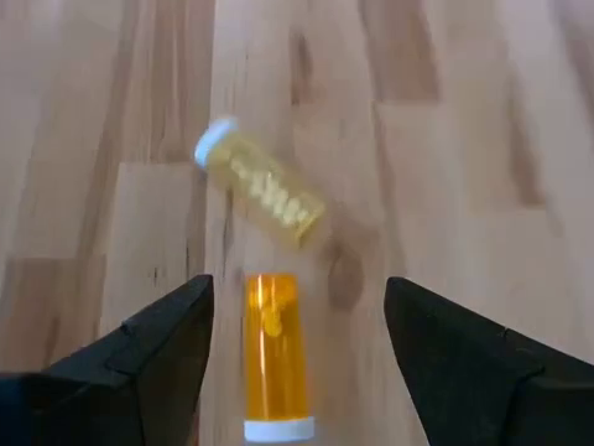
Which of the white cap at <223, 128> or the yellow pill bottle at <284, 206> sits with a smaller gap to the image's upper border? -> The white cap.
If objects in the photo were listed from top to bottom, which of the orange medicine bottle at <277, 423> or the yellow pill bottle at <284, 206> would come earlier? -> The yellow pill bottle.
